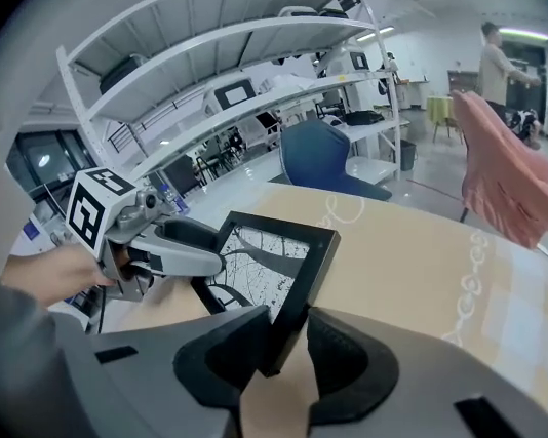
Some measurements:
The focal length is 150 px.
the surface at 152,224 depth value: 17.0 centimeters
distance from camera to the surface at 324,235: 12.0 centimeters
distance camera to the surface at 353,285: 11.5 centimeters
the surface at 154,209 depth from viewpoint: 18.4 centimeters
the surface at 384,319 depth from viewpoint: 8.5 centimeters
